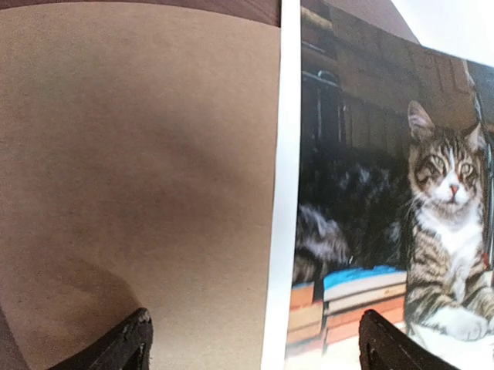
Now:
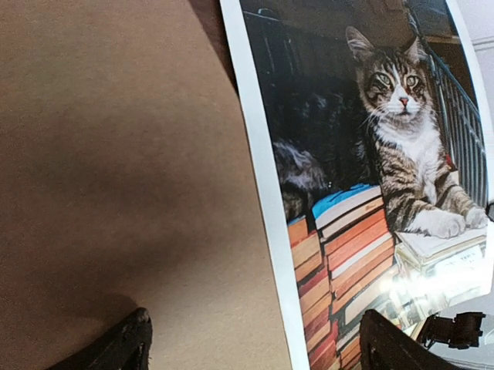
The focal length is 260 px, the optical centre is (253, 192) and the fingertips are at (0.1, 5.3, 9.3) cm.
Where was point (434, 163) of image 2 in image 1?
[471, 260]
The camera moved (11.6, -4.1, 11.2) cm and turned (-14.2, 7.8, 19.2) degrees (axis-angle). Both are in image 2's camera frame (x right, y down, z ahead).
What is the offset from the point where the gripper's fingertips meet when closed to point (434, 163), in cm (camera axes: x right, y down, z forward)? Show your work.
Match in image 1: (471, 260)
Lens distortion: too large to triangulate
Estimated depth ≈ 20.9 cm
Right of the camera ≈ 17.6 cm
Down from the camera ≈ -2.8 cm
From the fingertips = (right, down, depth) − fingertips = (17.6, -2.8, 20.9) − (0.1, 5.3, 9.3) = (17.5, -8.1, 11.6) cm
Would closing now pinch that exact spot? no
